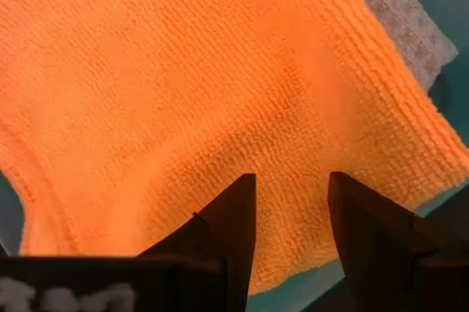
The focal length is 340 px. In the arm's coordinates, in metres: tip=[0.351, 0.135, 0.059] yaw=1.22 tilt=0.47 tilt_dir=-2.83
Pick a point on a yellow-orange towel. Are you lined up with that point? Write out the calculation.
Yellow-orange towel: pixel (185, 75)
Where the gripper would land: (294, 183)
Offset right in the picture: about -0.036 m
Offset up in the picture: about 0.037 m
Picture right, in the arm's axes = (cos(yaw), sin(yaw)) = (cos(1.22), sin(1.22)) = (0.344, 0.939)
Picture up, in the arm's axes = (-sin(yaw), cos(yaw)) = (-0.939, 0.344)
Move = offset right * picture right + offset up * picture up = -0.036 * (0.344, 0.939) + 0.037 * (-0.939, 0.344) = (-0.047, -0.021) m
Target = tip + move = (0.351, 0.135) + (-0.047, -0.021) = (0.304, 0.114) m
Distance to move = sqrt((-0.047)^2 + (-0.021)^2) = 0.051 m
Lined up (within 0.02 m)? 0.051 >= 0.02, so no
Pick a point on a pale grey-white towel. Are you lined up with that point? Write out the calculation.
Pale grey-white towel: pixel (396, 24)
Where the gripper would land: (294, 183)
Offset right in the picture: about 0.033 m
Offset up in the picture: about 0.055 m
Picture right, in the arm's axes = (cos(yaw), sin(yaw)) = (cos(1.22), sin(1.22)) = (0.344, 0.939)
Picture up, in the arm's axes = (-sin(yaw), cos(yaw)) = (-0.939, 0.344)
Move = offset right * picture right + offset up * picture up = 0.033 * (0.344, 0.939) + 0.055 * (-0.939, 0.344) = (-0.040, 0.050) m
Target = tip + move = (0.351, 0.135) + (-0.040, 0.050) = (0.311, 0.185) m
Distance to move = sqrt((-0.040)^2 + 0.050^2) = 0.064 m
Lined up (within 0.02 m)? 0.064 >= 0.02, so no
